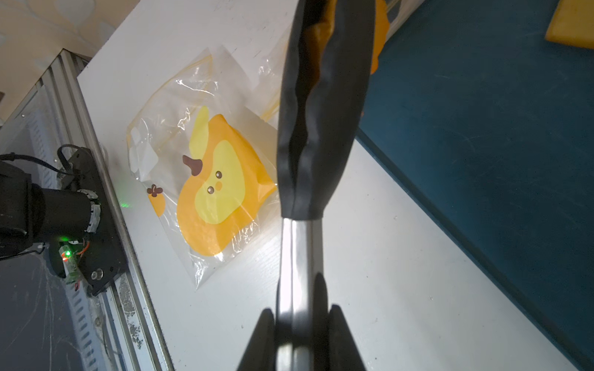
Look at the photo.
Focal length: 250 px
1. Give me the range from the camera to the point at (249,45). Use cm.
29.4
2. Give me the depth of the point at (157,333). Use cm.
29.0
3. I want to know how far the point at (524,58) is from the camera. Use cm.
19.3
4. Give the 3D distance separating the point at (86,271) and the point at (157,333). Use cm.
13.6
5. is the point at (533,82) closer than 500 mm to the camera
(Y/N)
Y
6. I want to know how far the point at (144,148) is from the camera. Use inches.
11.0
